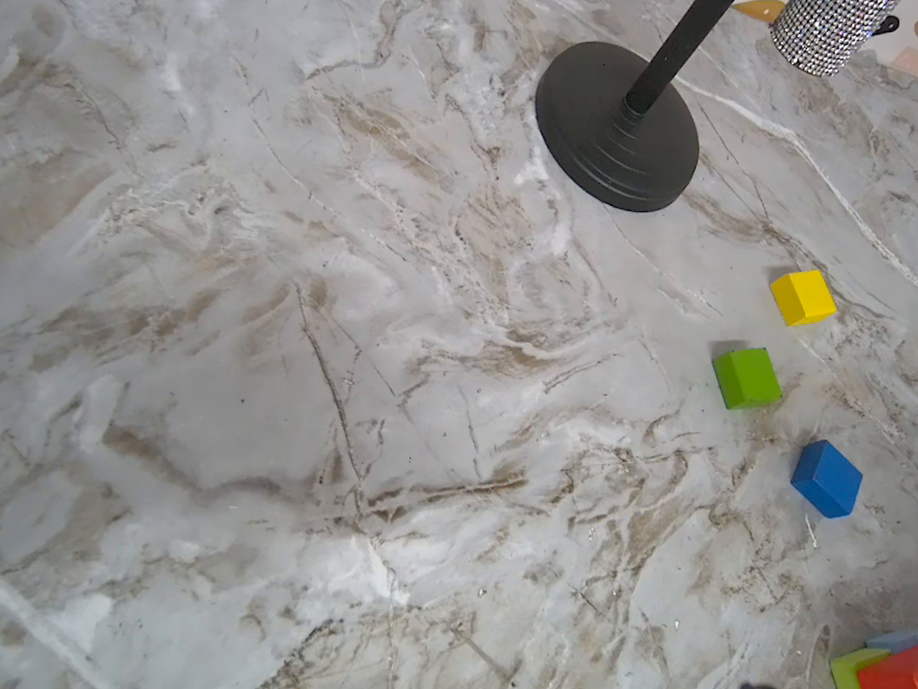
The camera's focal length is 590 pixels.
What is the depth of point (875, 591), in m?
0.340
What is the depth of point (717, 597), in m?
0.303
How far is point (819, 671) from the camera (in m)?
0.310
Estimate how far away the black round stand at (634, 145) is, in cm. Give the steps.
Actual span ≈ 11.1 cm
Opposite edges: (550, 65), (682, 190)
Span in pixels = √((682 − 550)² + (190 − 65)²) = 182 px
Depth = focal length × actual span ÷ span in pixels = 590 × 11.1 ÷ 182 = 36.0 cm
